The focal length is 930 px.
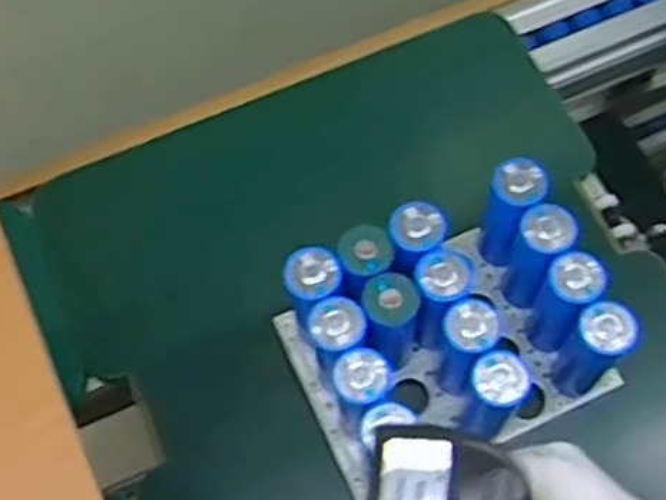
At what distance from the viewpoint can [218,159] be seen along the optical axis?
3.301 feet

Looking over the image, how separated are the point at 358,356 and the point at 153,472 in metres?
0.264

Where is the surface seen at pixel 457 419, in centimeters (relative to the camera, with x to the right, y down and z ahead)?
(9.9, 13.4, 74.1)

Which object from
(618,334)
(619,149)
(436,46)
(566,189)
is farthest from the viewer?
(619,149)

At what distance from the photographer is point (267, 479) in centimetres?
78.3

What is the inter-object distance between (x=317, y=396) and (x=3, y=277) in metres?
0.283

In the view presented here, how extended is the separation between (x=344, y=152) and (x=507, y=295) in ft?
0.936

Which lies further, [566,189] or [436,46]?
[436,46]

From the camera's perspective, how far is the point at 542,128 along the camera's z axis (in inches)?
35.59

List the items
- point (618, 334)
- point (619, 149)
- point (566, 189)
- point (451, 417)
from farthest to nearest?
point (619, 149) > point (566, 189) > point (451, 417) > point (618, 334)

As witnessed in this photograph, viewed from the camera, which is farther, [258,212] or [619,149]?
[619,149]

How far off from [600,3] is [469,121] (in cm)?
21.6

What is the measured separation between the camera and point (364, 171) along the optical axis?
39.52 inches

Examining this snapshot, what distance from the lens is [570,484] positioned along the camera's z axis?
1.539 ft

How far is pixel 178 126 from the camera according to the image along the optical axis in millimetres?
1005

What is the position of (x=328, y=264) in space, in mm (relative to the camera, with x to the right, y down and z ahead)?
(-3, 10, 675)

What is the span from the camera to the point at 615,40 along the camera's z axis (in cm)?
100.7

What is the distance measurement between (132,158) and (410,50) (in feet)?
1.010

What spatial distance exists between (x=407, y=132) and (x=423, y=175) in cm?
4.9

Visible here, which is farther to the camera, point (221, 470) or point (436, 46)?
point (436, 46)

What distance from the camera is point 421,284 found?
0.669 meters

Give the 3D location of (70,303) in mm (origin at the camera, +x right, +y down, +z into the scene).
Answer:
(-237, 48, 857)

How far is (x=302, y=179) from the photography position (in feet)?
3.326
